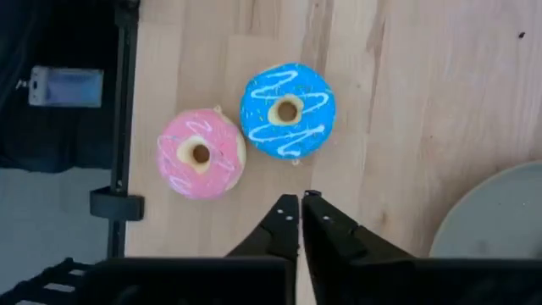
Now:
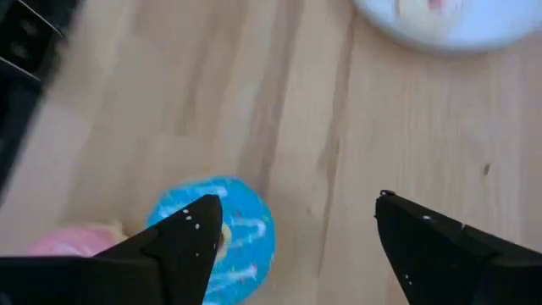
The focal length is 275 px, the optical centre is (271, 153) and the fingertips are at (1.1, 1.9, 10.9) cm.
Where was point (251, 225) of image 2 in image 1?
[318, 96]
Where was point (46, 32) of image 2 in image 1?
out of view
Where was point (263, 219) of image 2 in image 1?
[326, 91]
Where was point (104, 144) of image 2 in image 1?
[193, 48]
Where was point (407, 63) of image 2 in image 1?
out of view
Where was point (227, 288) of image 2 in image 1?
[304, 140]
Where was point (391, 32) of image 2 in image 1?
out of view
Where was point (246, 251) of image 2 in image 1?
[315, 114]
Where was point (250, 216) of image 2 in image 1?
[316, 91]
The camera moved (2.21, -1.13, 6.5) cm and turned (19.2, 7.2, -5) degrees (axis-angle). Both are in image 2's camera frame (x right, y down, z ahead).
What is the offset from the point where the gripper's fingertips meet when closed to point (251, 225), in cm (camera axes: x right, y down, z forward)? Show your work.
Match in image 1: (318, 96)
Lens distortion: small
With the camera's turn undone = (318, 96) rotated by (-19.2, -7.2, 5) degrees = (283, 192)
Shift in y = 192 - 225 = -33 px
Pixels from centre = 192 - 153 = 39 px
Depth = (focal length * move down - pixels from centre * move ahead) / shift = (275 * (-1.13) - 39 * 6.5) / (-33) = (-310.75 - 253.5) / (-33) = -564.25 / (-33) = 17.1 cm
Right of the camera = (x - centre x) * depth / focal length = (251 - 271) * 17.1 / 275 = -1.2 cm
Down from the camera = (y - centre y) * depth / focal length = (225 - 153) * 17.1 / 275 = 4.5 cm
Offset = (right, down, depth) - fingertips = (-1.2, 4.5, 17.1) - (1.1, 1.9, 10.9) = (-2.3, 2.6, 6.2) cm
Between the fingers? no
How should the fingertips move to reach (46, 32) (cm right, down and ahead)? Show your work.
Match in image 1: out of view, so can't triangulate
Estimated depth ~ 19.9 cm
Right of the camera ~ -16.6 cm
Down from the camera ~ -8.9 cm
Offset = (right, down, depth) - fingertips = (-16.6, -8.9, 19.9) - (1.1, 1.9, 10.9) = (-17.7, -10.8, 9.0) cm
Between the fingers? no
